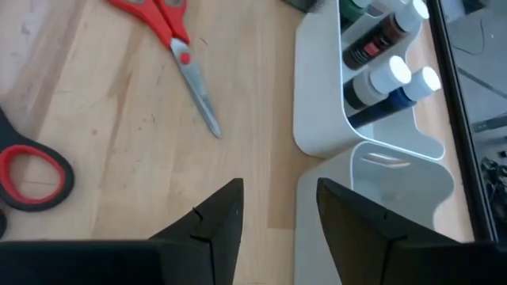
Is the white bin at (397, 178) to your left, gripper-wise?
No
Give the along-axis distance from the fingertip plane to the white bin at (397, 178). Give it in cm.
~14.7 centimetres
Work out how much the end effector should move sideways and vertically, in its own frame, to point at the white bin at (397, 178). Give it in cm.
Right by 14.2 centimetres; down by 7.5 centimetres
